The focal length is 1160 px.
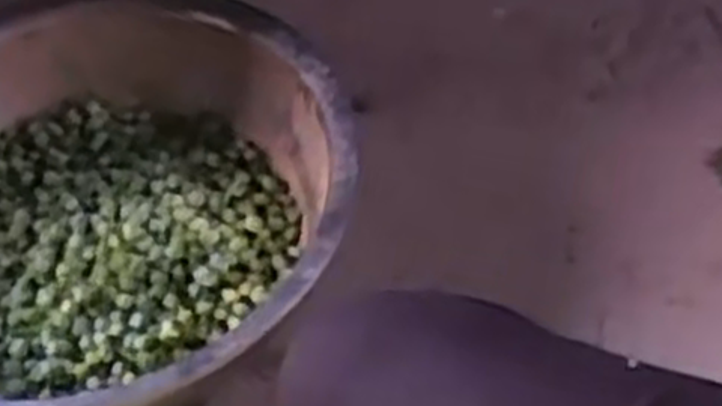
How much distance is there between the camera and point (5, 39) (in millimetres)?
1041

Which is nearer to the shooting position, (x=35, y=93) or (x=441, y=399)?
(x=441, y=399)

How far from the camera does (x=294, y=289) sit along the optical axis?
83.7 centimetres

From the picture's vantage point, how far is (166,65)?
107.7 cm

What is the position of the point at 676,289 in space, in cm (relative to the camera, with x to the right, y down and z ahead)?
(27.2, 7.5, 100.6)

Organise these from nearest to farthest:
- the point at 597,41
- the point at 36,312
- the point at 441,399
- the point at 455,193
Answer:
the point at 441,399 < the point at 36,312 < the point at 455,193 < the point at 597,41

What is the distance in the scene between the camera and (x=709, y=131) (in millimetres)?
1112

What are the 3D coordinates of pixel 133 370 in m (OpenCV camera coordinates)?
(-0.185, 0.136, 0.927)

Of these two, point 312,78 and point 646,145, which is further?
point 646,145

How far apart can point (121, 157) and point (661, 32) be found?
0.585 m

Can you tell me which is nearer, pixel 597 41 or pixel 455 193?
pixel 455 193

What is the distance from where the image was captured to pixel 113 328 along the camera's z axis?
945mm

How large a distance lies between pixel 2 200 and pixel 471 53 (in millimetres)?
535

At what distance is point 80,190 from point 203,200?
0.118 m

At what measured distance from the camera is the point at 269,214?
1.024 meters

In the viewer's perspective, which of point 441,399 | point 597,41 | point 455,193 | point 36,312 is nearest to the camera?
point 441,399

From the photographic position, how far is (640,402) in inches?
17.99

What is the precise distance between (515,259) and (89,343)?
37.9 centimetres

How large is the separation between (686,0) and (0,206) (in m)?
0.741

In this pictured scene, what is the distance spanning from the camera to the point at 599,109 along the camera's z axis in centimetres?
112.1

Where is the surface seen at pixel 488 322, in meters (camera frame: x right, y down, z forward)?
(0.056, 0.053, 0.513)

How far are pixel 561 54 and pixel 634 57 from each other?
0.091 m

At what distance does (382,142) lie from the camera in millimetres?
1095
